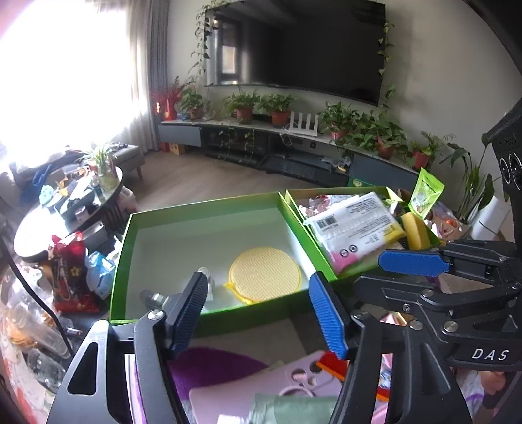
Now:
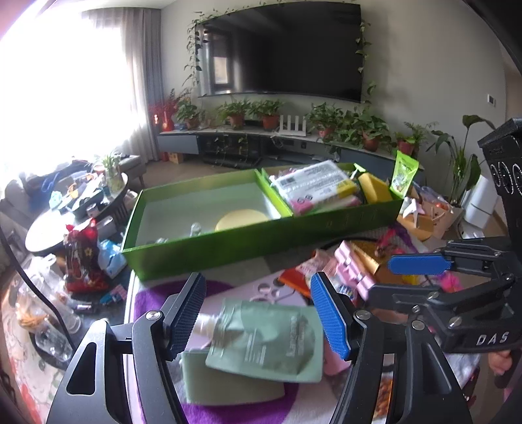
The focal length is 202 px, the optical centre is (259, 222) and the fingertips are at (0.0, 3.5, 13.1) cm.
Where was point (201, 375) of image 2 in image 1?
out of view
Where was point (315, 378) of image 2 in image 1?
out of view
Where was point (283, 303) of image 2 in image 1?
[322, 393]
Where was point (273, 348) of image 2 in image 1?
out of view
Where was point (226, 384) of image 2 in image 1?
out of view
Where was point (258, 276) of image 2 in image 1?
[290, 355]
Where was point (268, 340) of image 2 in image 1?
out of view
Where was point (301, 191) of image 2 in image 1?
[344, 239]
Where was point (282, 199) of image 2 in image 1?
[319, 246]
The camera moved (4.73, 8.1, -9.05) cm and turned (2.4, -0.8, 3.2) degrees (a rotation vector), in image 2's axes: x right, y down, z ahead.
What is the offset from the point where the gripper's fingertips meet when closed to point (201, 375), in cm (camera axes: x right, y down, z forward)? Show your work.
Same point in image 1: out of view, so can't triangulate
Estimated depth ≈ 15.3 cm
Right of the camera ≈ -5.9 cm
Down from the camera ≈ 15.4 cm
Offset = (right, down, depth) − fingertips = (-5.9, 15.4, 15.3) − (0.0, 3.5, 13.1) = (-5.9, 11.9, 2.2) cm
Between the fingers? no
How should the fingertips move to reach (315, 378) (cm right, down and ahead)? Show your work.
Same point in image 1: out of view, so can't triangulate
Estimated depth ≈ 15.1 cm
Right of the camera ≈ 5.5 cm
Down from the camera ≈ 15.5 cm
Offset = (right, down, depth) − fingertips = (5.5, 15.5, 15.1) − (0.0, 3.5, 13.1) = (5.5, 12.0, 2.0) cm
Between the fingers? no
